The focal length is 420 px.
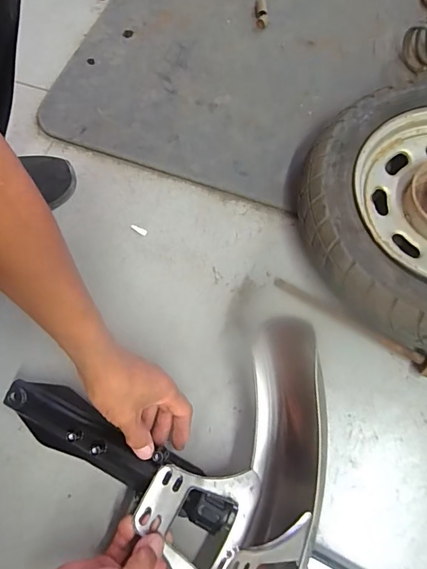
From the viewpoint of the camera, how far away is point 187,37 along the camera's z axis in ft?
2.463

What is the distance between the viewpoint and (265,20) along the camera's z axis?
0.746 meters

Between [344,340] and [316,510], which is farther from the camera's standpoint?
[344,340]

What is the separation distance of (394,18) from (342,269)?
1.772 ft

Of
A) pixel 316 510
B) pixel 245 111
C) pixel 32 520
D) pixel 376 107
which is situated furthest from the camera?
pixel 245 111

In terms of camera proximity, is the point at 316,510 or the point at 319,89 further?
the point at 319,89

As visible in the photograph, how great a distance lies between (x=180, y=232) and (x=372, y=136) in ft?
0.970

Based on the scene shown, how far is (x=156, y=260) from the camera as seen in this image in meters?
0.590

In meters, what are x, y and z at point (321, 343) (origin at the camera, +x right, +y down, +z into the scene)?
(0.139, 0.076, 0.549)

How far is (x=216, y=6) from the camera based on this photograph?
0.764 metres

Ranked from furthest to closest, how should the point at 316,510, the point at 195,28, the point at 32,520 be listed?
the point at 195,28 > the point at 32,520 > the point at 316,510

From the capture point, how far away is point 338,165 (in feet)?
1.819

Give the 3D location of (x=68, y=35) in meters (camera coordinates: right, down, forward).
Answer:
(-0.267, -0.460, 0.743)

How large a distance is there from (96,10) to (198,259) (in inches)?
22.09

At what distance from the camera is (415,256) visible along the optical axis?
0.551 metres

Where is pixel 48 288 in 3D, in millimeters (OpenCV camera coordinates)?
(-140, 3, 346)

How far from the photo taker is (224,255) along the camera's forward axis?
596 millimetres

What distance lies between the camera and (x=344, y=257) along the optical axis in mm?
509

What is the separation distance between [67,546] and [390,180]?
24.40 inches

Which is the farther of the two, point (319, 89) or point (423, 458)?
point (319, 89)

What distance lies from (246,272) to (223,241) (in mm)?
58

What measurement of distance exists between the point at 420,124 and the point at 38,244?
0.554 meters

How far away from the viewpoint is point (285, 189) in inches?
24.79
